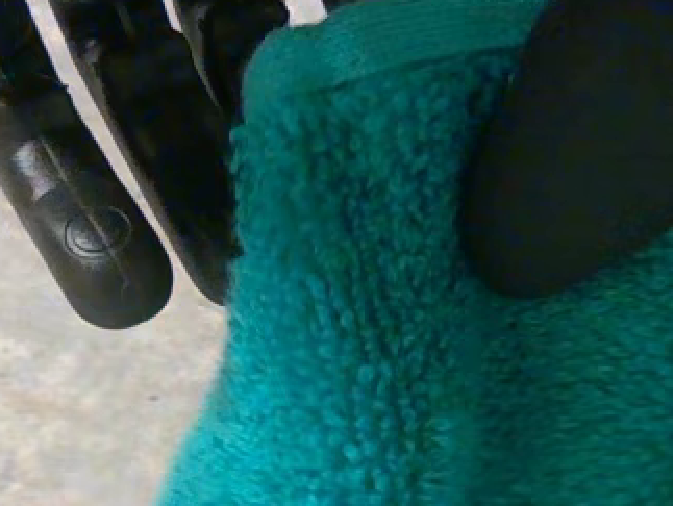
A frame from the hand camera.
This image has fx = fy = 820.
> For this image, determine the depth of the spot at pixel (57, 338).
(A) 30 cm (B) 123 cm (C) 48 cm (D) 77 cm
C
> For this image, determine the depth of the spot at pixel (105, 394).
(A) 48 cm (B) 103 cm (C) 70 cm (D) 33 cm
A
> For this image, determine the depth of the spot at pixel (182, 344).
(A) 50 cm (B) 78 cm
A
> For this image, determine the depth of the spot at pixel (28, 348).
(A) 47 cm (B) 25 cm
A
